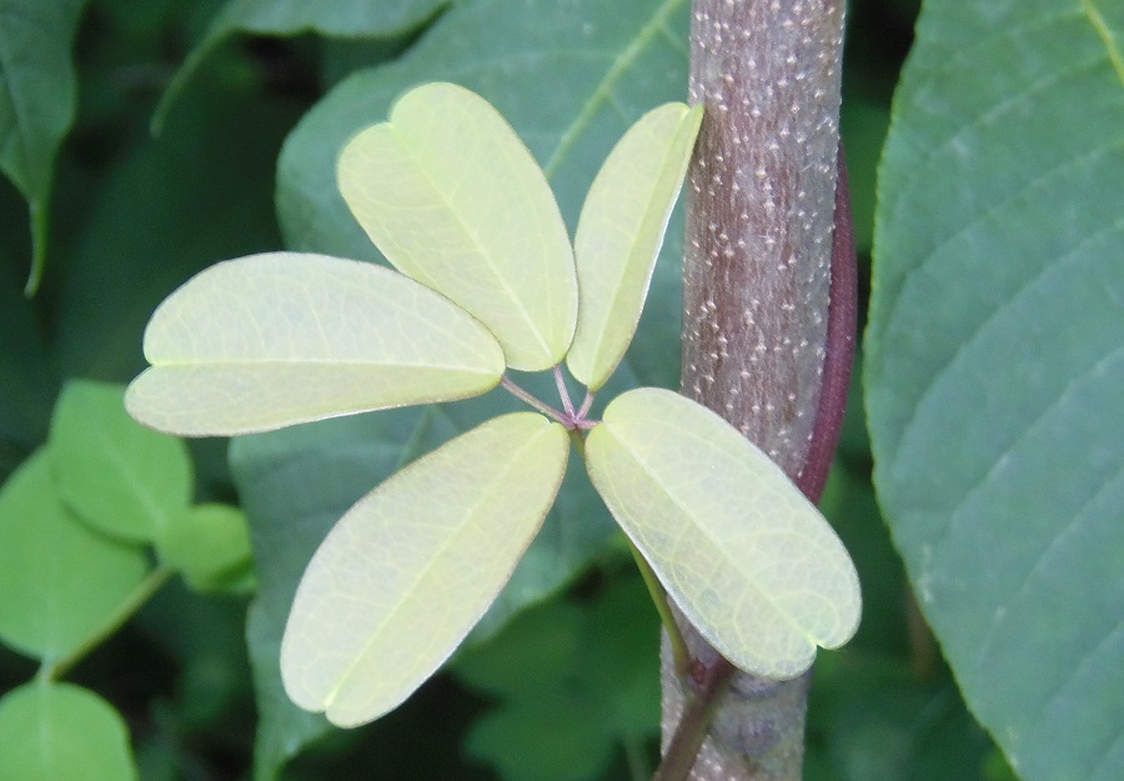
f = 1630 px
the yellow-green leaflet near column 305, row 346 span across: 0.020 m
